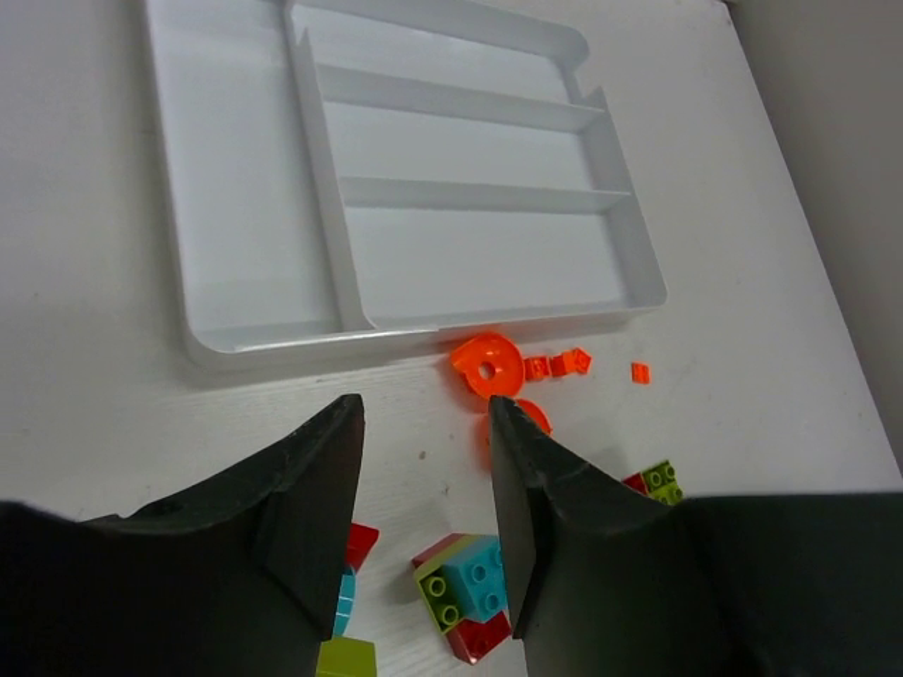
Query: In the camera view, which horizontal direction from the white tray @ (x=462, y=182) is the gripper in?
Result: left
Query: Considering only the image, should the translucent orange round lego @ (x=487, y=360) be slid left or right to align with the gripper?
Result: left
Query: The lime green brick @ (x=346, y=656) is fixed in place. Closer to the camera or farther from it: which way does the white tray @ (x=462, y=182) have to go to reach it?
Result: closer
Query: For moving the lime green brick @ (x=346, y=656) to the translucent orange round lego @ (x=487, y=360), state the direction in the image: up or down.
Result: up
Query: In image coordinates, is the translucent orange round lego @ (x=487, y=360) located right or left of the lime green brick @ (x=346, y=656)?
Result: right
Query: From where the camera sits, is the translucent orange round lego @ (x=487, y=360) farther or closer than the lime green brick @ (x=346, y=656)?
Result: farther
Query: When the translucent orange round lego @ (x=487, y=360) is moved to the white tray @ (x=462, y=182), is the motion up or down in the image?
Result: up
